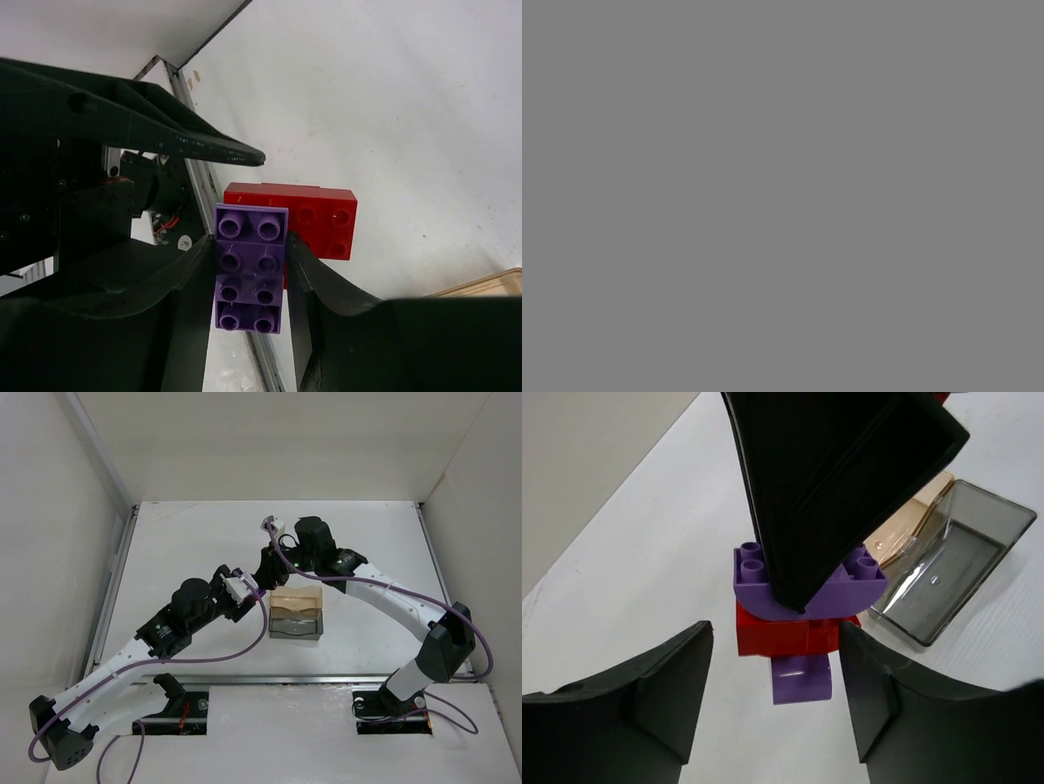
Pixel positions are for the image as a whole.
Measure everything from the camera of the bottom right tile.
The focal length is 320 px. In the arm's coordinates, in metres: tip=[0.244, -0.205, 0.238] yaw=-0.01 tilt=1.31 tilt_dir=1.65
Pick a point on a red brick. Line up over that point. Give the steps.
Red brick: at (767, 635)
Spot straight below the gripper: (772, 627)
Gap right in the picture ≈ 0.000 m
Gap up in the picture ≈ -0.005 m
Picture right, in the arm's axes = (cos(yaw), sin(yaw)) = (cos(-0.01), sin(-0.01)) = (1.000, -0.010)
Picture up, in the arm's axes = (-sin(yaw), cos(yaw)) = (0.010, 1.000)
Move = gap right × picture right + gap up × picture up = 0.000 × (1.000, -0.010) + (-0.005) × (0.010, 1.000) = (0.000, -0.005) m
Target = tip + move = (0.244, -0.205) + (0.000, -0.005) = (0.244, -0.210) m
Length of the move = √(0.000² + (-0.005)²) = 0.005 m
Already lined up (within 0.02 m)? 0.005 < 0.02, so yes
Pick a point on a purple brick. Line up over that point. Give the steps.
Purple brick: at (751, 574)
Spot straight below the gripper: (772, 627)
Gap right in the picture ≈ 0.004 m
Gap up in the picture ≈ 0.013 m
Picture right, in the arm's axes = (cos(yaw), sin(yaw)) = (cos(-0.01), sin(-0.01)) = (1.000, -0.010)
Picture up, in the arm's axes = (-sin(yaw), cos(yaw)) = (0.010, 1.000)
Move = gap right × picture right + gap up × picture up = 0.004 × (1.000, -0.010) + 0.013 × (0.010, 1.000) = (0.004, 0.013) m
Target = tip + move = (0.244, -0.205) + (0.004, 0.013) = (0.248, -0.192) m
Length of the move = √(0.004² + 0.013²) = 0.014 m
Already lined up (within 0.02 m)? 0.014 < 0.02, so yes
